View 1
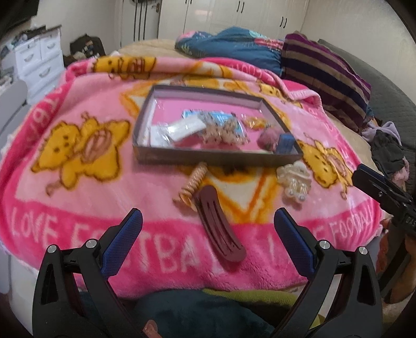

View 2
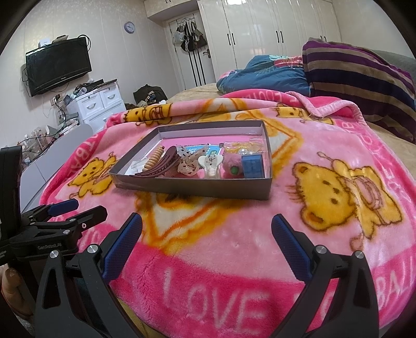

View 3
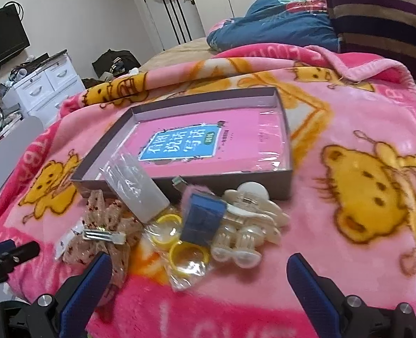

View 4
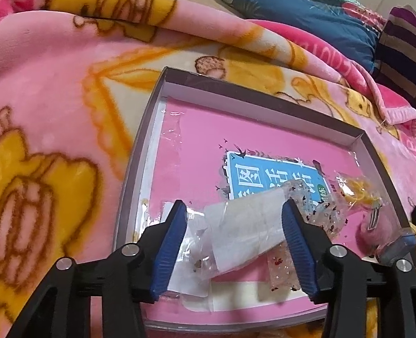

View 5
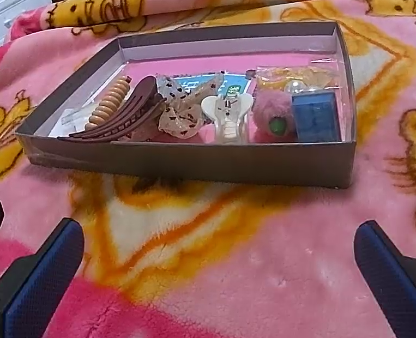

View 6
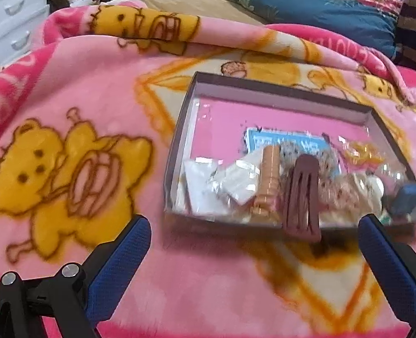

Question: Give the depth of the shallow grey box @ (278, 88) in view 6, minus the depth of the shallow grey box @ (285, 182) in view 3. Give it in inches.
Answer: 6.0

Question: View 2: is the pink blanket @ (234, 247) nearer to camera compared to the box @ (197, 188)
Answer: yep

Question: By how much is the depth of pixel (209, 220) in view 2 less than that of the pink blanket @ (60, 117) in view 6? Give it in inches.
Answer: 3.6

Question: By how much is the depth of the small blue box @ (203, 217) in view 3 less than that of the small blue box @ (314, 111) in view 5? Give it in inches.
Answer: 1.7

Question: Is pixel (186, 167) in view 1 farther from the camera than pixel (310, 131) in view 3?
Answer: nope

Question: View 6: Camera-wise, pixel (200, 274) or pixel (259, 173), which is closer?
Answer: pixel (200, 274)

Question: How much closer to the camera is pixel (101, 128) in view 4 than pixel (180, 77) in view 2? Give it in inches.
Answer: 113.1

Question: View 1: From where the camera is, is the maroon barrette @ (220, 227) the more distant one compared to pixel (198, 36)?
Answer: nope

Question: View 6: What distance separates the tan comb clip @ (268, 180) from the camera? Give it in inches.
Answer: 9.1

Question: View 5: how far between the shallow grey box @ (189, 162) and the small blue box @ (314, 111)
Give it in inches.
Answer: 3.7

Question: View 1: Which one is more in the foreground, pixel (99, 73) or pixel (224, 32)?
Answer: pixel (99, 73)

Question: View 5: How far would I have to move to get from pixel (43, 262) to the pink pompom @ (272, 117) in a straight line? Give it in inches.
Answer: 7.9

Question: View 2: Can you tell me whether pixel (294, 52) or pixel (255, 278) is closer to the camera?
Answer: pixel (255, 278)

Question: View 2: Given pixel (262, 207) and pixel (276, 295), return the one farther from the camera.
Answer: pixel (262, 207)

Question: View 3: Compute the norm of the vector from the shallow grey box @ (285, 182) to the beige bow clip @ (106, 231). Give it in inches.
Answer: 7.3

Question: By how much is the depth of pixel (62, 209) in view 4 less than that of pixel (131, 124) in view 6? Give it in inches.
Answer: 6.4

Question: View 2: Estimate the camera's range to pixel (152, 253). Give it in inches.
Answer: 7.1

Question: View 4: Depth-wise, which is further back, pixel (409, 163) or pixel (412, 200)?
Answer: pixel (409, 163)

